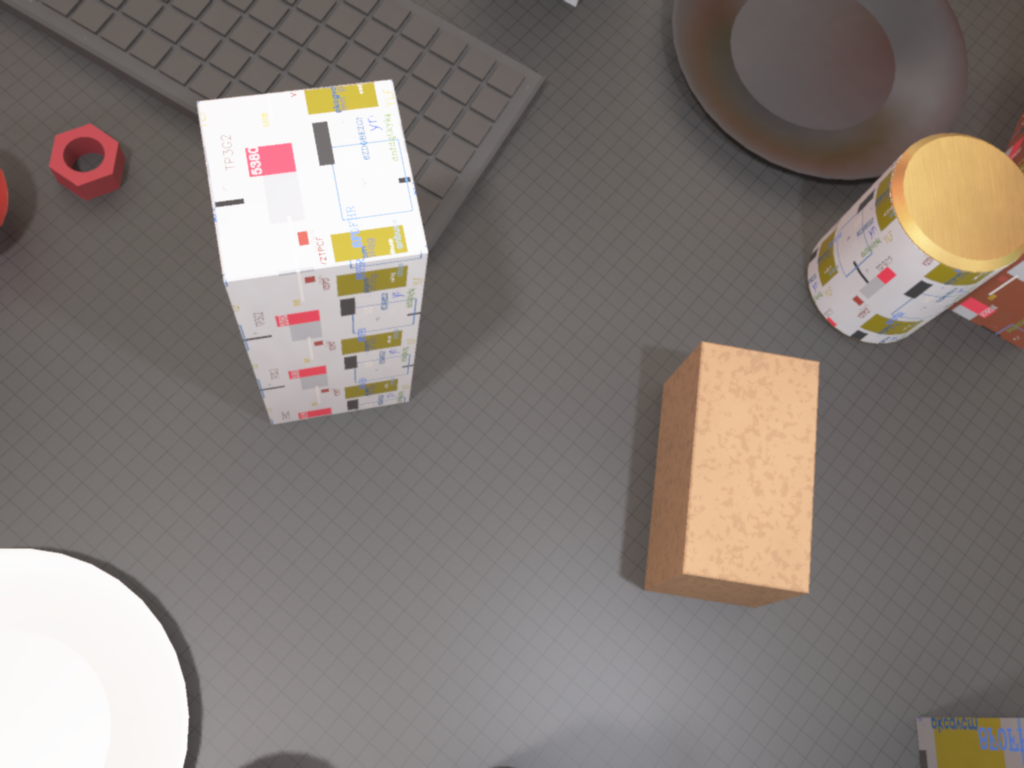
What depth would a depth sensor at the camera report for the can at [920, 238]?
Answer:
0.495 m
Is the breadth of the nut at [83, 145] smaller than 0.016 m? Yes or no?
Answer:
no
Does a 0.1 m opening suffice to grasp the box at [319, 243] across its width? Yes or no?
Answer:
yes
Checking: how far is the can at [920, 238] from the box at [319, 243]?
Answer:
0.290 m
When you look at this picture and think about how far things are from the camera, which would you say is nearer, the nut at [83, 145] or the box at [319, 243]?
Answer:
the box
